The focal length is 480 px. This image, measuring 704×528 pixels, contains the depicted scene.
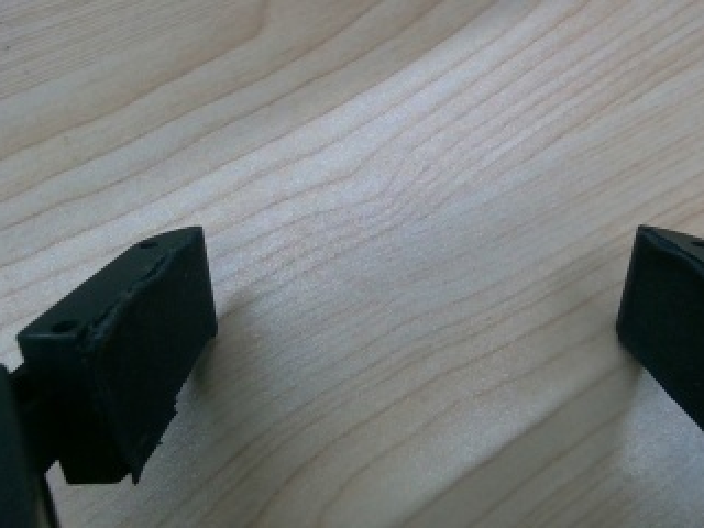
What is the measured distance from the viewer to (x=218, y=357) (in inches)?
3.99

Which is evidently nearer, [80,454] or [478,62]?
[80,454]

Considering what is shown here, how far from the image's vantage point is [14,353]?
0.104 metres

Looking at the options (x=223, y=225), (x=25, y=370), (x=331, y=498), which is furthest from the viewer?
(x=223, y=225)

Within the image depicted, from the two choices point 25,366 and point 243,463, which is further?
point 243,463

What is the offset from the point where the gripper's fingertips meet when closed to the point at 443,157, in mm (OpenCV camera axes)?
(5, -29, 7)

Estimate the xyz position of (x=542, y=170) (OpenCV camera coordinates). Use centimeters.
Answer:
(4.7, -2.3, 11.5)

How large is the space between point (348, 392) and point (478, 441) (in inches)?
1.08

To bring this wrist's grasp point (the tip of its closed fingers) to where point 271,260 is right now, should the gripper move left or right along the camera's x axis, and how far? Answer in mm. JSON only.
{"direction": "left", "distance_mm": 36}

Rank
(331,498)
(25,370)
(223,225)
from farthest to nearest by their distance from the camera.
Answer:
(223,225)
(331,498)
(25,370)

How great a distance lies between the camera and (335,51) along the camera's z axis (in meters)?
0.133

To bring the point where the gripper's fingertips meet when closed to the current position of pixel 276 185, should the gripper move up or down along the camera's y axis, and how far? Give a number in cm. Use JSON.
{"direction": "up", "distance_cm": 2.1}

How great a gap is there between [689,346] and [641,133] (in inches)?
2.73

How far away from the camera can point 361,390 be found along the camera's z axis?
9.7cm

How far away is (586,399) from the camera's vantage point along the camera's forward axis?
0.308ft

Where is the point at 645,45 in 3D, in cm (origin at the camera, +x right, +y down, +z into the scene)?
(8.4, -6.3, 13.1)

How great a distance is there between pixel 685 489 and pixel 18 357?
0.446ft

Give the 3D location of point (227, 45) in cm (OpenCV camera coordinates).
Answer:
(-3.4, -6.1, 13.5)

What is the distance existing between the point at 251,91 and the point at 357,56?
0.031 meters

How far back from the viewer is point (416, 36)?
0.134 m

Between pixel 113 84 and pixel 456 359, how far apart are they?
0.374 ft

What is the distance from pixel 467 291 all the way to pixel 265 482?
5.6cm

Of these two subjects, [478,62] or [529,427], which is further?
[478,62]

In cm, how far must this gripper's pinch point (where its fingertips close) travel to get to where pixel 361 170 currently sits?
3.0

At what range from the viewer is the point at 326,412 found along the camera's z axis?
0.096m

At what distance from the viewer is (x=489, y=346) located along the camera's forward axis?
3.91 inches

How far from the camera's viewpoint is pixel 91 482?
0.068 metres
